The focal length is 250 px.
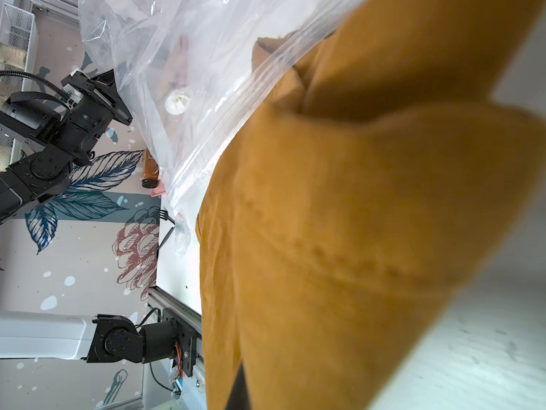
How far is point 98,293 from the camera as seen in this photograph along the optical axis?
695 mm

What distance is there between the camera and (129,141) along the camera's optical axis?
30.36 inches

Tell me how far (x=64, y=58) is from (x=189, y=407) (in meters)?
0.879

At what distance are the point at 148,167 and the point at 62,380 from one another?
557 millimetres

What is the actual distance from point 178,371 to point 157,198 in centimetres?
50.4

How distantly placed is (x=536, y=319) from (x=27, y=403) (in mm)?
920

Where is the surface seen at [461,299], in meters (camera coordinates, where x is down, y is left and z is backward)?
(0.050, -0.107, -0.143)

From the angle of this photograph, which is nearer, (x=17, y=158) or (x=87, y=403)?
(x=17, y=158)

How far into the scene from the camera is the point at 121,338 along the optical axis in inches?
16.50

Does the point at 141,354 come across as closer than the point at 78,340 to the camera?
No

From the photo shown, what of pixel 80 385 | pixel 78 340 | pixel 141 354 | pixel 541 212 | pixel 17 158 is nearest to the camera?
pixel 541 212

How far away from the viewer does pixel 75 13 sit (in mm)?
682

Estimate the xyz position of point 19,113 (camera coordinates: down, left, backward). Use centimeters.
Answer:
(-13.9, 41.7, -39.8)

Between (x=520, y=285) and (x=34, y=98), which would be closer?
(x=520, y=285)

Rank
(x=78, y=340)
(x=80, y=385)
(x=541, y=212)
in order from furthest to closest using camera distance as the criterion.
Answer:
1. (x=80, y=385)
2. (x=78, y=340)
3. (x=541, y=212)

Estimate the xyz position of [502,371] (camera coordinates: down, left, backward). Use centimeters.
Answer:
(7.9, -11.6, -12.8)

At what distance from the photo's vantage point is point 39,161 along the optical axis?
15.97 inches

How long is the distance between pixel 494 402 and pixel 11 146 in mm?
845

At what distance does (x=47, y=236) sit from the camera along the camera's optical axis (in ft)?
2.094

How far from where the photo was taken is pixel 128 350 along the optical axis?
1.395 feet

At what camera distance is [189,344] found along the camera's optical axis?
17.36 inches

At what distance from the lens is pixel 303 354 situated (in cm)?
14.9

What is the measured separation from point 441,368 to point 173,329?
47.2 centimetres
